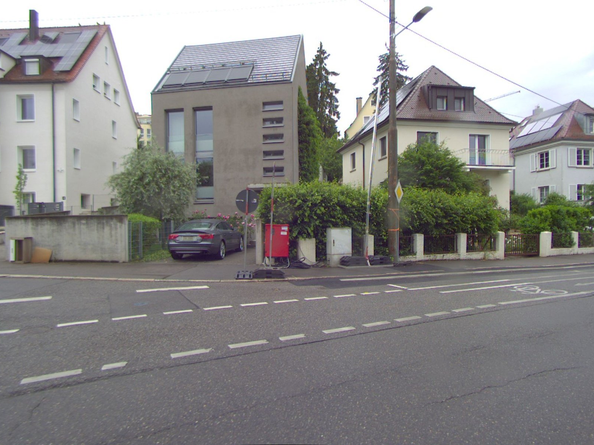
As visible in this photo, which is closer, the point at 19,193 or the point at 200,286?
the point at 200,286

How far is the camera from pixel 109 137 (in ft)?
89.6

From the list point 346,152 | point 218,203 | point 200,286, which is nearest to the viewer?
point 200,286

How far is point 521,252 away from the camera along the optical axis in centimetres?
1926

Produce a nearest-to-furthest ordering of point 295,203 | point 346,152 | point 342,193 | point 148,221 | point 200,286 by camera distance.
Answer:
point 200,286 → point 295,203 → point 342,193 → point 148,221 → point 346,152

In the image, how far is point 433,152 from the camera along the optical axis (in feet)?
63.5

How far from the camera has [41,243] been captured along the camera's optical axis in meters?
11.9

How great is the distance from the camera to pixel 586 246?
19.9 metres

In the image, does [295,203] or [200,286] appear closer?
[200,286]

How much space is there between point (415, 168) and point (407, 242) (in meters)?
6.39

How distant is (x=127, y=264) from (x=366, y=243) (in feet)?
26.0

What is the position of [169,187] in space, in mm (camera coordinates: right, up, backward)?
(-5285, 1399, -14954)

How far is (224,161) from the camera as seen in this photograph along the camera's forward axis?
757 inches

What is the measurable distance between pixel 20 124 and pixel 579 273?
28586 mm

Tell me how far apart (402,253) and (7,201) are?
23.4 metres

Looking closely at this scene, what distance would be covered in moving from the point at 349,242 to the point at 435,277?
11.2ft

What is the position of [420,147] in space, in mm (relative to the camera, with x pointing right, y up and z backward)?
(6855, 4019, -20602)

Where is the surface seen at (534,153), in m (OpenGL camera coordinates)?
(21.93, 6.12, -34.69)

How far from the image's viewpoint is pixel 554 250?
18532mm

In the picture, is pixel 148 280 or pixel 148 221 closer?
pixel 148 280

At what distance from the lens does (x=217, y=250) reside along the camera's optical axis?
1245 cm

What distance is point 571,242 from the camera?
19.3 meters

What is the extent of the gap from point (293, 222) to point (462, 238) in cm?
762
